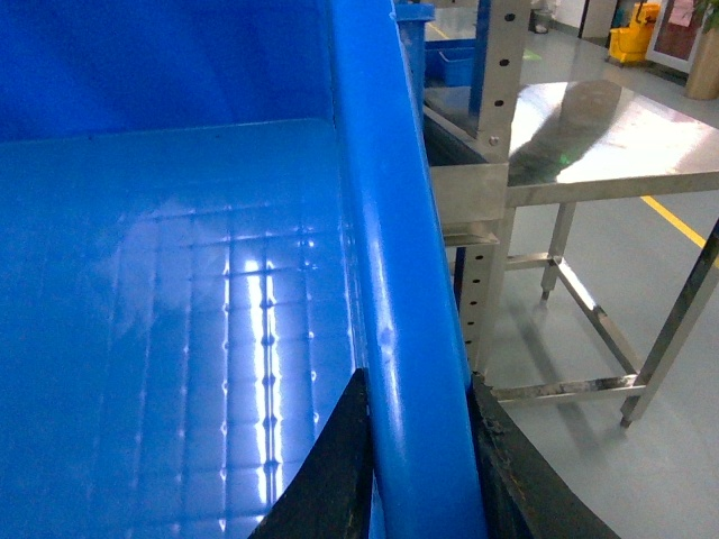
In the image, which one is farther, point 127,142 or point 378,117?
point 127,142

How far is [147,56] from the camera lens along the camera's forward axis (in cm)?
23.4

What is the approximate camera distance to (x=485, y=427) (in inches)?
3.09

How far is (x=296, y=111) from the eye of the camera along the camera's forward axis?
27.6 centimetres

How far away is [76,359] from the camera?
0.768 ft

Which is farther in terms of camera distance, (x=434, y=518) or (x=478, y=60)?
(x=478, y=60)

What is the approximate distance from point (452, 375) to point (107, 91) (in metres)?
0.274

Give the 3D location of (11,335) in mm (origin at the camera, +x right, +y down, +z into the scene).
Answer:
(-191, 31, 240)

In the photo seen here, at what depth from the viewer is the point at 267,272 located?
0.255 meters

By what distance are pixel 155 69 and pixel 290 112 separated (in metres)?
0.076

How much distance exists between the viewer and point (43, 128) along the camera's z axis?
27.8 cm

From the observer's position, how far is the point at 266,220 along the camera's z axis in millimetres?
266

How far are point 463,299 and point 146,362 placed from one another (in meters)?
0.646

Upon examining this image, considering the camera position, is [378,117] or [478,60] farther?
[478,60]

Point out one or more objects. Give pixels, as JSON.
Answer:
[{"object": "steel table", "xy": [607, 135]}]

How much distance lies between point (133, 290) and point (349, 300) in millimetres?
121

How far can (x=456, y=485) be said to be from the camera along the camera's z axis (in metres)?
0.070

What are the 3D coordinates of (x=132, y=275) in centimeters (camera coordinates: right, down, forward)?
(-13.3, -0.1, 25.3)
